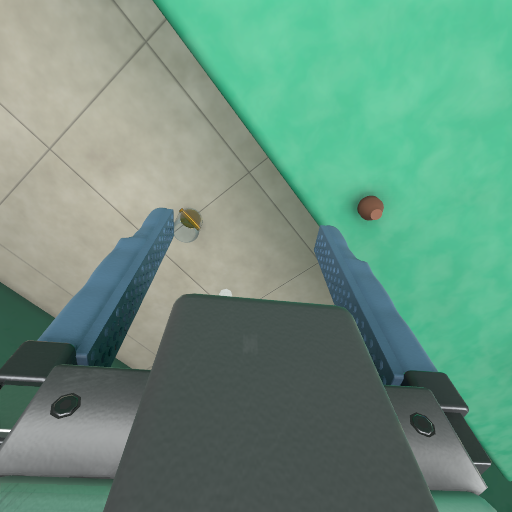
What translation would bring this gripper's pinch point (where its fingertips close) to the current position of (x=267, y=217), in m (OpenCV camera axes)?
(0.052, -0.141, 1.023)

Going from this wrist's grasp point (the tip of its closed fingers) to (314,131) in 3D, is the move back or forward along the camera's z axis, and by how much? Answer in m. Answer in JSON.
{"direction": "forward", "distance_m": 0.171}

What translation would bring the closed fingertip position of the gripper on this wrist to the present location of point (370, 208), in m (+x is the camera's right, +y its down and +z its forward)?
(0.144, -0.043, 0.190)

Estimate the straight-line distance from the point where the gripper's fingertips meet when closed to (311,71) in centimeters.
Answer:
23.7

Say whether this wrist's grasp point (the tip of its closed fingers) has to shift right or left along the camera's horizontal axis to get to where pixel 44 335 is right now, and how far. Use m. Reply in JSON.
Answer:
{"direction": "left", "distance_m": 0.050}

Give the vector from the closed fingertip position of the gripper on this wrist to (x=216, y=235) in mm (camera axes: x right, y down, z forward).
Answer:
(-159, -71, 1059)

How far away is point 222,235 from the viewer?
1228 mm

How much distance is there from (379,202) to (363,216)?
0.080 feet

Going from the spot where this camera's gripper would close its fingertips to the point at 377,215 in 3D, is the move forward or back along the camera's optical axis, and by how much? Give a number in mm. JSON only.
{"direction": "forward", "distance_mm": 189}

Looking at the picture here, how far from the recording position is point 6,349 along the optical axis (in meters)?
1.20

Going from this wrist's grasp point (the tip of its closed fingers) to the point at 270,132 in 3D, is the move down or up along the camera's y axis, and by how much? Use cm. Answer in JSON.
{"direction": "up", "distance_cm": 12.7}

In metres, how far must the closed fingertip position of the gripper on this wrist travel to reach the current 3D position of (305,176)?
0.23

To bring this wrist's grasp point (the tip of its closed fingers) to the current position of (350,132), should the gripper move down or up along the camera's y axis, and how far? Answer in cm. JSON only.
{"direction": "up", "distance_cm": 12.8}

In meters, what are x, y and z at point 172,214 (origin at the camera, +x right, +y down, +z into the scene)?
(-0.044, -0.022, 0.157)

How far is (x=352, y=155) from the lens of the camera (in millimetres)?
354

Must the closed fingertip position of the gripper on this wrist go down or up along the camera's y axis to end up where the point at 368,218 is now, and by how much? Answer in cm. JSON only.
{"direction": "up", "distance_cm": 3.2}

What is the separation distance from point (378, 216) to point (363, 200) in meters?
0.03

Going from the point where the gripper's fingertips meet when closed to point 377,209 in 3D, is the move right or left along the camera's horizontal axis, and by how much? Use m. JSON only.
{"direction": "right", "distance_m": 0.151}

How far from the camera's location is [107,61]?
91.6 centimetres
